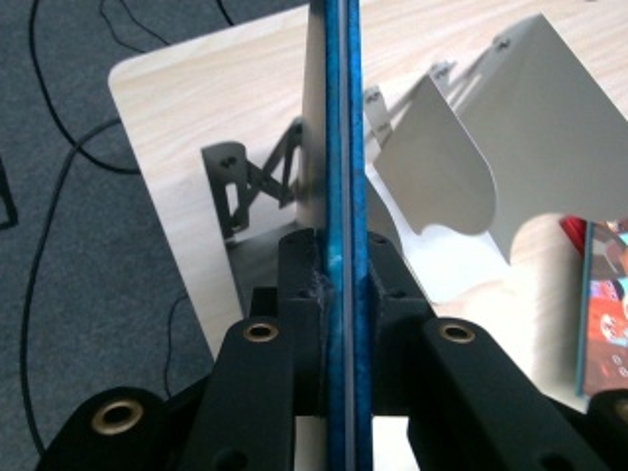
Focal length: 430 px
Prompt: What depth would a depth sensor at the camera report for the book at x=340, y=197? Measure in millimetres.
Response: The book at x=340, y=197 sits about 87 mm away.

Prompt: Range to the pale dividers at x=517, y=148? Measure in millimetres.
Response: The pale dividers at x=517, y=148 sits about 331 mm away.

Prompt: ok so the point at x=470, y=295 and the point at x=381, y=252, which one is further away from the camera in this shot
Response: The point at x=470, y=295 sits farther back.

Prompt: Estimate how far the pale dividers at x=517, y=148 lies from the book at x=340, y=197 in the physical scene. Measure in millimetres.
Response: They're about 292 mm apart.

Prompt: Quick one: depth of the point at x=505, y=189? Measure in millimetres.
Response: I'd say 363 mm.

